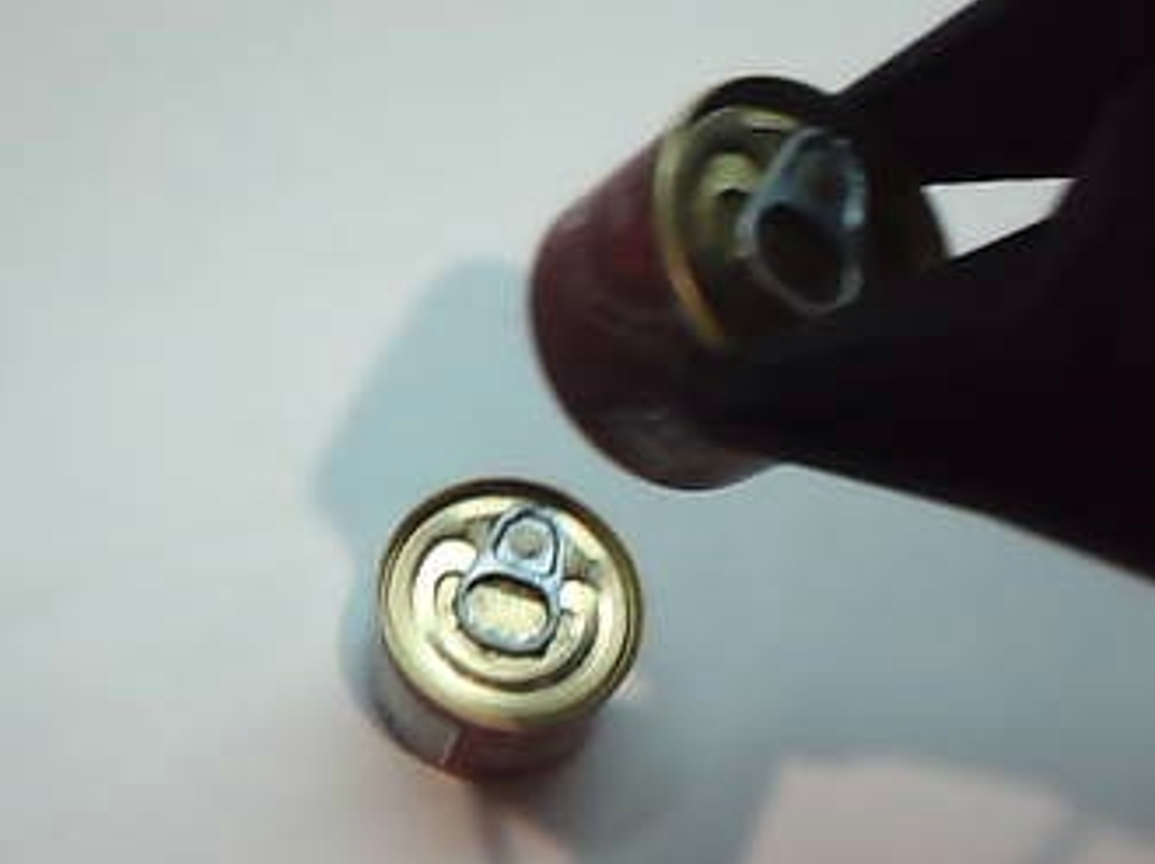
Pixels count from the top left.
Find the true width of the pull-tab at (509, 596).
1.9 cm

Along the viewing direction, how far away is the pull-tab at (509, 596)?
31.3 cm

